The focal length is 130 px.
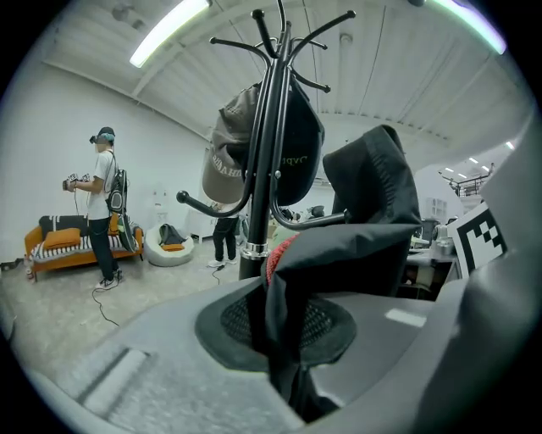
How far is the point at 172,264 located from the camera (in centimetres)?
160.5

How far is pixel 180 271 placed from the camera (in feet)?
5.107

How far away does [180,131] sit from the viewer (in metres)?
2.178

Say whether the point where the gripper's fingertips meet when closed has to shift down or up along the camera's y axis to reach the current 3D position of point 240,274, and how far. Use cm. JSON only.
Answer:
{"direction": "down", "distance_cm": 4.6}

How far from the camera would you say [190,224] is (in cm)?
277.6

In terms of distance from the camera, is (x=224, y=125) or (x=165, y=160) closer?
(x=224, y=125)

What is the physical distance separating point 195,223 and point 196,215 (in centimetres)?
18.3

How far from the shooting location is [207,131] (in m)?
2.708

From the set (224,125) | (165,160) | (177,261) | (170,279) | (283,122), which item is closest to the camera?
(283,122)

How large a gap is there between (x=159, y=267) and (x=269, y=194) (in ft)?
7.385

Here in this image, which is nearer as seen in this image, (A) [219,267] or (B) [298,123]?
(B) [298,123]

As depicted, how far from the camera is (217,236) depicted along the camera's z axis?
192.8 cm

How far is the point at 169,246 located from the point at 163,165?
1.576m

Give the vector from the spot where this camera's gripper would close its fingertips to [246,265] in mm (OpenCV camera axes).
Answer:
(-44, 27, 80)

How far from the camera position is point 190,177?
8.805 feet

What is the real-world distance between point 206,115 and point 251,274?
3274 millimetres

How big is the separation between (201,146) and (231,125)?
3493 mm

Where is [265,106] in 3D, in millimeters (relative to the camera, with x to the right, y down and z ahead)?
(-8, -190, 185)

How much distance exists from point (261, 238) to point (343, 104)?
2.591 m

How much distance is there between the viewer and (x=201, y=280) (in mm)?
1474

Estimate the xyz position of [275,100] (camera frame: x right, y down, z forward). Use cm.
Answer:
(1.0, -19.9, 17.9)

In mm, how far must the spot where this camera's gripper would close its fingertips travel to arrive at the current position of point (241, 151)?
211

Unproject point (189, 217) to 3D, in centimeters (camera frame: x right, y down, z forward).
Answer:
(-192.5, 6.6, 275.8)

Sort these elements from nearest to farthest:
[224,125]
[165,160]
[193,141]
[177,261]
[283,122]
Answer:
[283,122], [224,125], [177,261], [165,160], [193,141]

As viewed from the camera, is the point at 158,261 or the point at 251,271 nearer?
the point at 251,271

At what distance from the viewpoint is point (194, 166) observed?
8.965 feet

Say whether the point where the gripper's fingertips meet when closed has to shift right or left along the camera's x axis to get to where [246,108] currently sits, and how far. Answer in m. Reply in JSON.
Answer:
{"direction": "left", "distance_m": 0.054}
